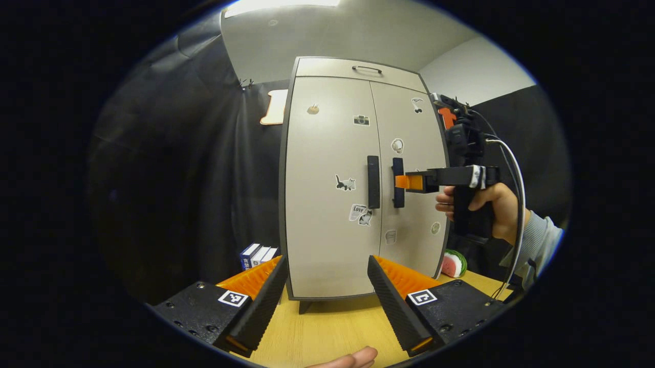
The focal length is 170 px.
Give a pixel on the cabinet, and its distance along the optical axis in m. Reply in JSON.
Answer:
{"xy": [332, 286], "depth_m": 0.401}

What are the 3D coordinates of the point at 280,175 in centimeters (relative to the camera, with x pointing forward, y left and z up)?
(38.9, 11.5, 3.0)

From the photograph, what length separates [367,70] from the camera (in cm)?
43.8

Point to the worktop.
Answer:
(328,332)

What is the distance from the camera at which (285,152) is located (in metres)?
0.40

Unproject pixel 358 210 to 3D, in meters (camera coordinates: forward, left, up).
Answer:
(0.407, -0.080, -0.070)

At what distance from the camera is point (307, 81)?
1.369ft

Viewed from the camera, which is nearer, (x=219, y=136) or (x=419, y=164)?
(x=419, y=164)

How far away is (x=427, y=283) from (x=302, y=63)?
0.70 m

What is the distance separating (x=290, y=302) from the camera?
1.426ft

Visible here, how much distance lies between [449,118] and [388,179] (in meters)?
0.93

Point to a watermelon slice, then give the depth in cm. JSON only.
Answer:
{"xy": [453, 264], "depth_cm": 49.7}

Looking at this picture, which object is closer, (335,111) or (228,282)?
(228,282)

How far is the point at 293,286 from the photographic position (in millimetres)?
391

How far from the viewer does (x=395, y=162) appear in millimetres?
381

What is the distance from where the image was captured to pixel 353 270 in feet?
1.33

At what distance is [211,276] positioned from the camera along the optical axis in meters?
0.51

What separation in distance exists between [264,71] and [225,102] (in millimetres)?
532

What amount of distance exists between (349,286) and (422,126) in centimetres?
61.3

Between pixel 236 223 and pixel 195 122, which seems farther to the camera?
pixel 236 223
